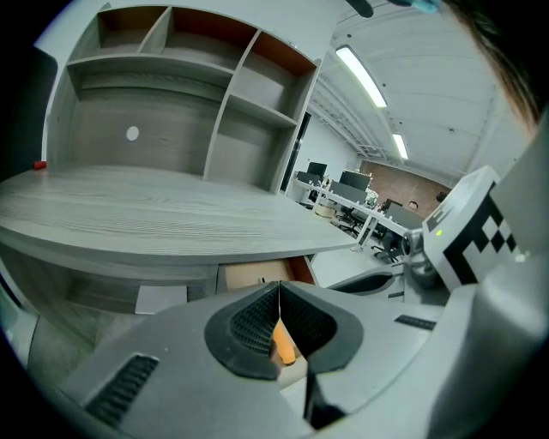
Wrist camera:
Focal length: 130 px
Depth-wise, the point at column 384, row 186 or the point at column 374, row 255: which comes first?
Answer:
In this photo, of the point at column 384, row 186 and the point at column 374, row 255, the one closer to the camera is the point at column 374, row 255.
Estimate the real-world distance between the point at column 374, row 228 and the point at column 329, row 165.
Answer:
Between the point at column 374, row 228 and the point at column 329, row 165, the distance is 2.67 m.
What depth does the camera see the point at column 292, row 303 at?
Answer:
From the viewpoint of this photo, the point at column 292, row 303 is 0.08 m away.
